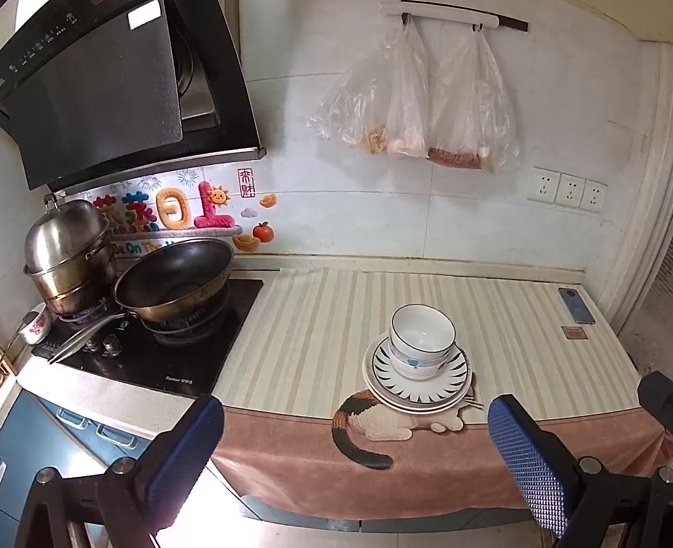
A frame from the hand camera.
Depth of point (176, 529) from the viewer? No need to be exact.
Maybe 843 millimetres.
Let me know the depth of point (589, 309). No need to be exact.
It's about 709 millimetres away.
How far does point (602, 186) lie from the point of view of this shot? No need to be exact.
648 millimetres.
What's the additional depth of point (208, 275) compared with point (196, 116)? No need to be exact.
My estimate is 117 millimetres.
